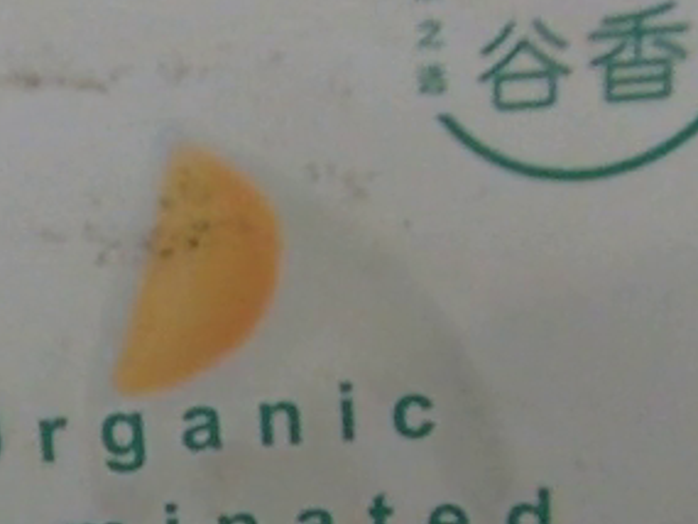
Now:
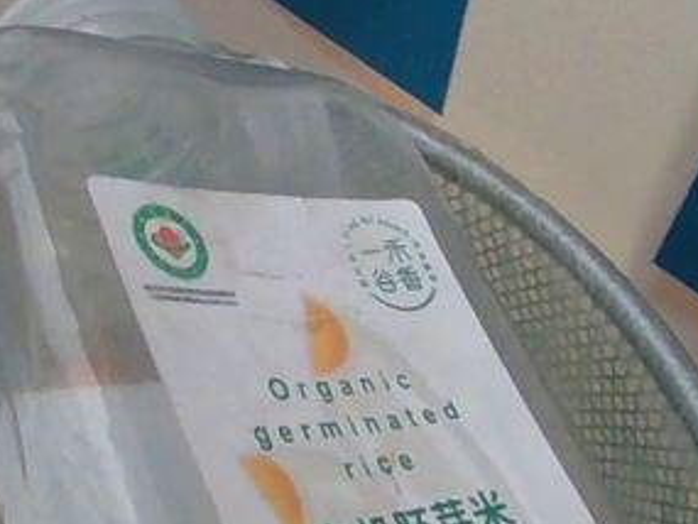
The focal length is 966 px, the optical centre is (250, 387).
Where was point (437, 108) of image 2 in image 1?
out of view
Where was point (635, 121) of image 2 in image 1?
out of view
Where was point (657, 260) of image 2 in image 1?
out of view
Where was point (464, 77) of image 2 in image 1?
out of view
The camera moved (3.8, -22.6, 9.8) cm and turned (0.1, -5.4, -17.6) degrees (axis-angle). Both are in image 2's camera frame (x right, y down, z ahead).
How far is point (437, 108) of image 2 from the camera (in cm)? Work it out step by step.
Match in image 1: out of view, so can't triangulate
Depth by eye ≈ 46.4 cm
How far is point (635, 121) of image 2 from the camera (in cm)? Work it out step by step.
Match in image 1: out of view, so can't triangulate
Depth by eye ≈ 38.0 cm
